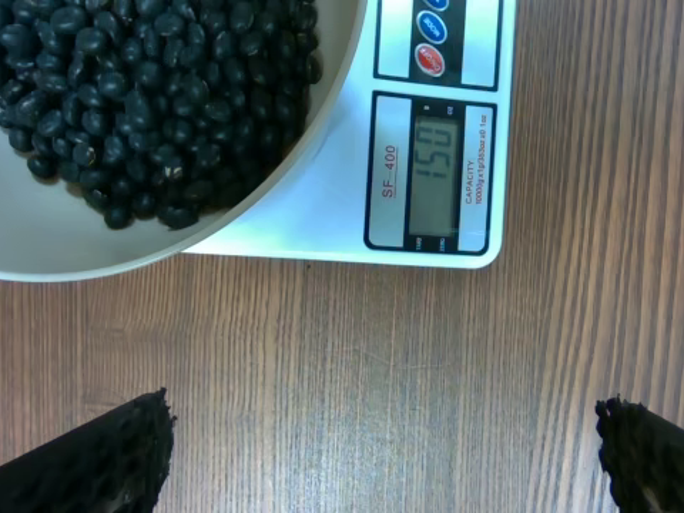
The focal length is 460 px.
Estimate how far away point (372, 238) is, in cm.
19.8
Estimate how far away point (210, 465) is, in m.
0.220
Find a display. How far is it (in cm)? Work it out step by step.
Location: (432, 205)
Opposite edges: (430, 236), (436, 119)
Apparent span = √((436 − 430)² + (236 − 119)²) = 117 px
True span ≈ 5.1 cm
Depth = focal length × true span ÷ apparent span = 460 × 5.1 ÷ 117 = 20.1 cm
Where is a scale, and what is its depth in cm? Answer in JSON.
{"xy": [391, 200], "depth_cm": 19.9}
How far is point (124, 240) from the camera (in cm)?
16.0
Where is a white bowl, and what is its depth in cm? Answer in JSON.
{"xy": [23, 234], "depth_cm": 14.5}
